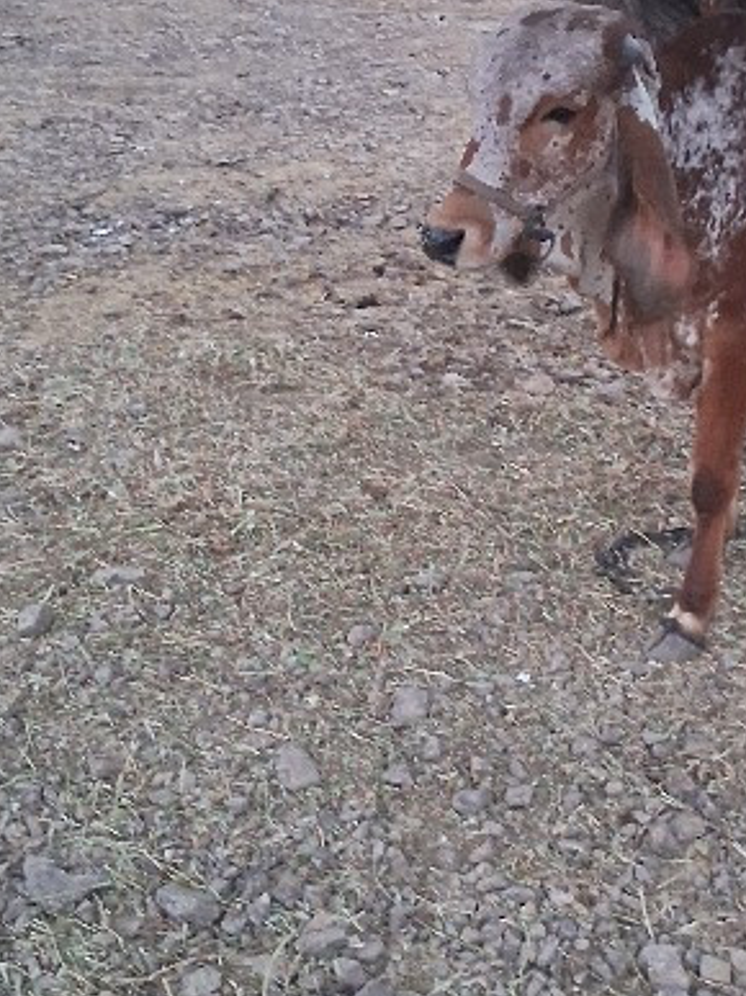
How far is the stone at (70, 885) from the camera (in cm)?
318.4
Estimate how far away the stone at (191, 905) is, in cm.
314.8
